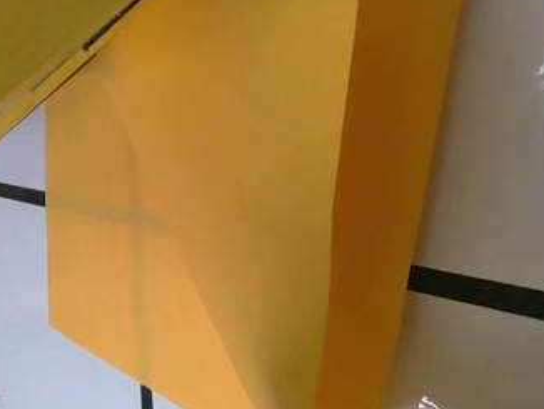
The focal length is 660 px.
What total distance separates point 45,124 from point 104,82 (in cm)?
2.5

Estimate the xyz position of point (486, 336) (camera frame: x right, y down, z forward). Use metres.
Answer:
(0.029, 0.018, 0.094)

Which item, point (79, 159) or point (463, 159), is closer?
point (463, 159)

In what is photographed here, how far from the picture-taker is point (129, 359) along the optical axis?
0.474 feet

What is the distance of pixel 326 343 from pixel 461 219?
0.03 metres

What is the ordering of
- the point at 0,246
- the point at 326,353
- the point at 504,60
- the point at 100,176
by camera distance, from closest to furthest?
the point at 504,60 < the point at 326,353 < the point at 100,176 < the point at 0,246

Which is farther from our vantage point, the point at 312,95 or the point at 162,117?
the point at 162,117

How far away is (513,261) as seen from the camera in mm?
90

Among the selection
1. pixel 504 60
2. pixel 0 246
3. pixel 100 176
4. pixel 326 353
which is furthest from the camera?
pixel 0 246

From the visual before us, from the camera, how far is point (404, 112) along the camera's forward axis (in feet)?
0.31

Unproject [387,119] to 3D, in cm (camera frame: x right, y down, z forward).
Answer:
(1.6, -1.2, 9.6)

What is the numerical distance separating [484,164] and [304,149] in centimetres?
2.7

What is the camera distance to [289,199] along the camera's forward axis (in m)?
0.11

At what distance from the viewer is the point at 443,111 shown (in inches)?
3.63

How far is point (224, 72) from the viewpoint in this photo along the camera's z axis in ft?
0.37

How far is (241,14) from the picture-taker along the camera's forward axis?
10.7 cm

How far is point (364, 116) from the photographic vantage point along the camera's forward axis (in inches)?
3.87

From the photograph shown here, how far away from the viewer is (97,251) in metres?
0.14

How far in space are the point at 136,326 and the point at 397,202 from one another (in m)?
0.07

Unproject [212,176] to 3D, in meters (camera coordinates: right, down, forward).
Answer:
(-0.011, -0.005, 0.118)

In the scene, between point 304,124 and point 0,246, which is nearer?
point 304,124

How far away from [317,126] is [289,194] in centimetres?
1.2

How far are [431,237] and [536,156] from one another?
0.02 meters
